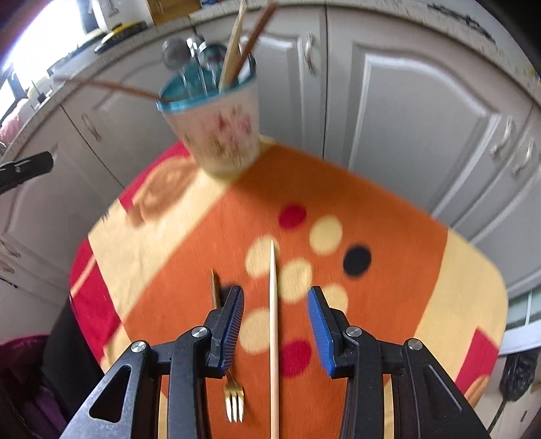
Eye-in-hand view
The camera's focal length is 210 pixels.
The pale chopstick @ (x=274, y=324) lies at a distance from the gold fork @ (x=232, y=395) of about 0.078 m.
The gold fork @ (x=232, y=395) sits 0.142 m from the camera.
In camera coordinates, the spot at (x=116, y=145) has a depth of 0.453 m.
As the crow flies, the spot at (x=116, y=145) to the spot at (x=253, y=212) is 0.568 m.
The depth at the pale chopstick @ (x=274, y=324) is 0.166 m.
Out of the spot at (x=147, y=109) and the spot at (x=111, y=268), the one further from the camera is the spot at (x=147, y=109).
The Euclidean distance from the spot at (x=111, y=268) to the spot at (x=373, y=102) measures 0.571 m.
